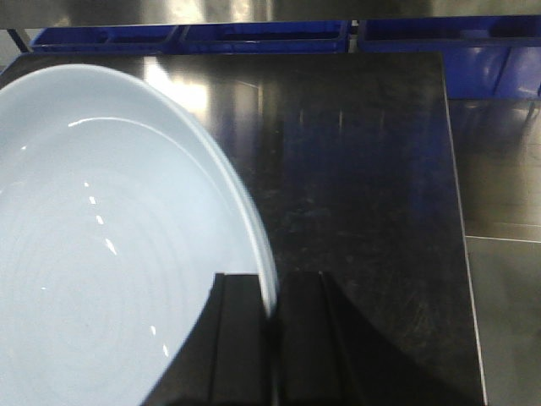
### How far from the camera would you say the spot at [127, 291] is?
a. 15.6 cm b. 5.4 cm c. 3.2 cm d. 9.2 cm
a

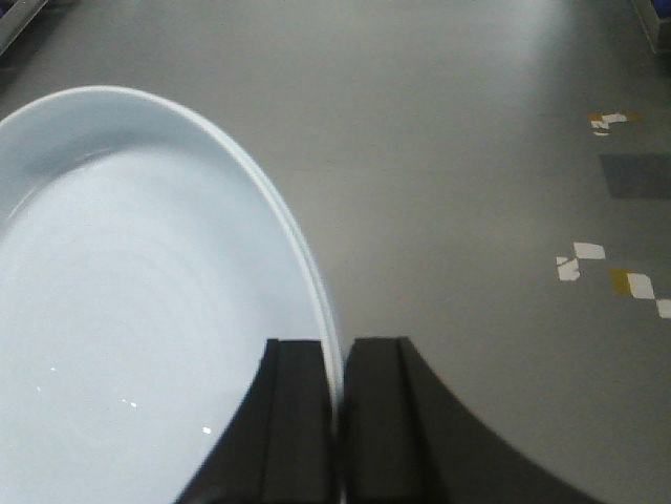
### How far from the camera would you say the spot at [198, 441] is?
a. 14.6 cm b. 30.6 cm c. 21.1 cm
a

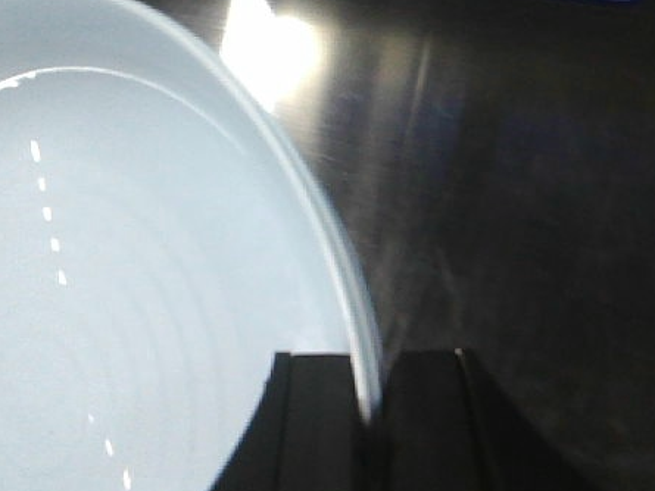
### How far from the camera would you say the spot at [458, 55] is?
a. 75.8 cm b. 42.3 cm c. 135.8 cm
b

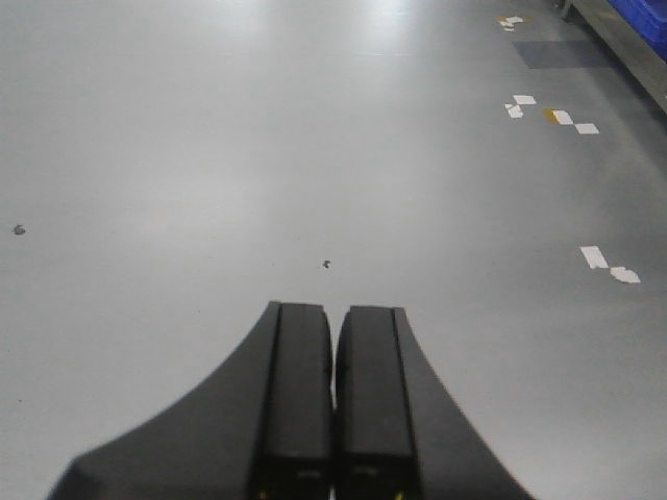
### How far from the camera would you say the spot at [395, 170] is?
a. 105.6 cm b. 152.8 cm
b

